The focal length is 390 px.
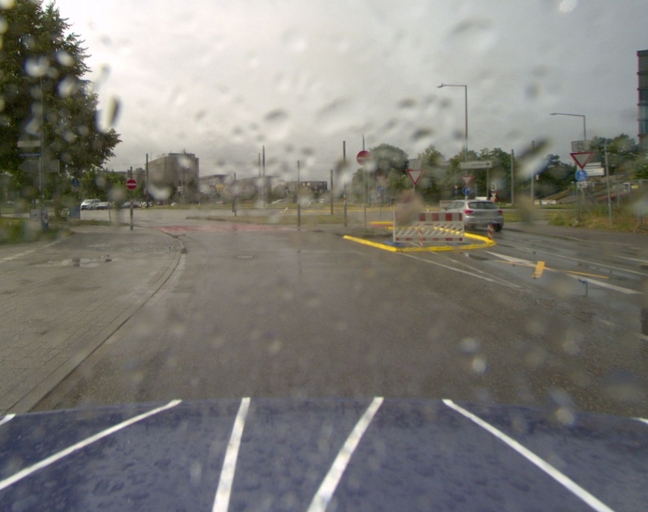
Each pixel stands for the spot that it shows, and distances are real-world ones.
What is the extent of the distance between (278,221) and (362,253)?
44.9ft

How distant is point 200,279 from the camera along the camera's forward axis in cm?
811

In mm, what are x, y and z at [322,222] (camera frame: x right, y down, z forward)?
(-347, -2017, 24004)

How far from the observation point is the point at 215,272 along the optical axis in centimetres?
878

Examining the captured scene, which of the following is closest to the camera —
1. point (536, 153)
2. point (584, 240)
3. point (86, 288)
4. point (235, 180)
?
point (86, 288)

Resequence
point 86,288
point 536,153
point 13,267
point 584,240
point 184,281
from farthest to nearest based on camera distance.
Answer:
1. point 536,153
2. point 584,240
3. point 13,267
4. point 184,281
5. point 86,288

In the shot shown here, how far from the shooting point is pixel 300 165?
20.3 metres

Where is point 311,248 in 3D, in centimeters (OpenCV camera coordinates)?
(-56, -26, 1298)

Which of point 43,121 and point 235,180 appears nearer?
point 43,121

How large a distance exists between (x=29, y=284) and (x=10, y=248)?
764 cm

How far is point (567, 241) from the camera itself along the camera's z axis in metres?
16.4

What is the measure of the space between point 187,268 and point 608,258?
35.7 ft

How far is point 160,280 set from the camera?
25.7 ft

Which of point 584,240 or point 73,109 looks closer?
point 584,240

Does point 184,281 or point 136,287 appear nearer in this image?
point 136,287

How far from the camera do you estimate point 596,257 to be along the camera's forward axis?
475 inches

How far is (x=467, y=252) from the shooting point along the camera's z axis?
40.6ft

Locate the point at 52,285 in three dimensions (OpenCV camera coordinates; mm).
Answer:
(-5379, 627, 6996)

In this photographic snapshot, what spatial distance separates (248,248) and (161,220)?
19.2 metres

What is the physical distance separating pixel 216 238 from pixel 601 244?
13422 millimetres

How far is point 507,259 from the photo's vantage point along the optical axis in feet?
37.0

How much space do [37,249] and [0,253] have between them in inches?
43.1

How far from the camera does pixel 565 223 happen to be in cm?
2159
